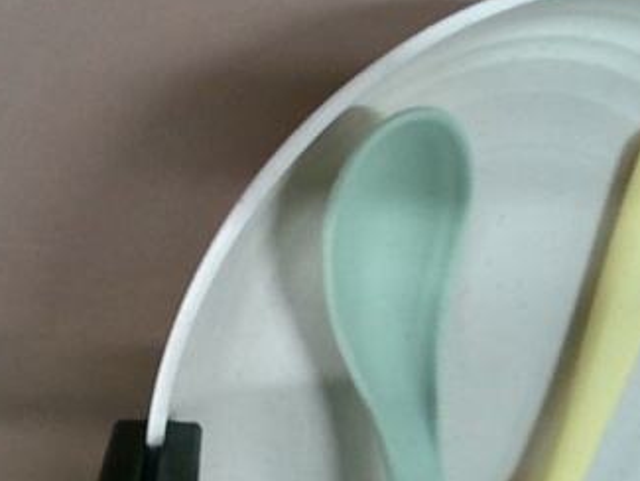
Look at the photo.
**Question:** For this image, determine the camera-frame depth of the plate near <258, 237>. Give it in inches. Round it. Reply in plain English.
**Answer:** The plate near <258, 237> sits 7 inches from the camera.

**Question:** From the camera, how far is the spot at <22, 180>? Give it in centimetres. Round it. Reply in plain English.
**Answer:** The depth of the spot at <22, 180> is 19 centimetres.

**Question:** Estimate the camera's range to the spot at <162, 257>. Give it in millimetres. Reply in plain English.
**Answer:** The spot at <162, 257> lies at roughly 205 millimetres from the camera.

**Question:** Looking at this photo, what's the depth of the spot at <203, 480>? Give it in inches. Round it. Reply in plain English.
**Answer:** The spot at <203, 480> sits 7 inches from the camera.

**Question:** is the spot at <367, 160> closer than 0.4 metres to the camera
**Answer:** yes

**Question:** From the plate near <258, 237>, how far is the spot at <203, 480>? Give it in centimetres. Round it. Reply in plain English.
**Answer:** Between the plate near <258, 237> and the spot at <203, 480>, the distance is 6 centimetres.

